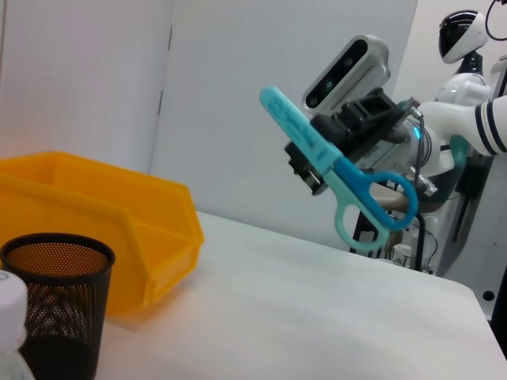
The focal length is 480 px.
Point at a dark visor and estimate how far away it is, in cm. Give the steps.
Pixel: (454, 32)
Opposite edges: (443, 21), (461, 36)
Size in the image = √((461 − 443)² + (36 − 21)²) = 23 px
Actual size ≈ 10.1 cm
Depth = focal length × actual size ÷ size in the image = 480 × 10.1 ÷ 23 = 210.8 cm
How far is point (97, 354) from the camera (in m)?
0.400
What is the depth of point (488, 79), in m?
2.051
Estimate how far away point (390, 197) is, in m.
1.463
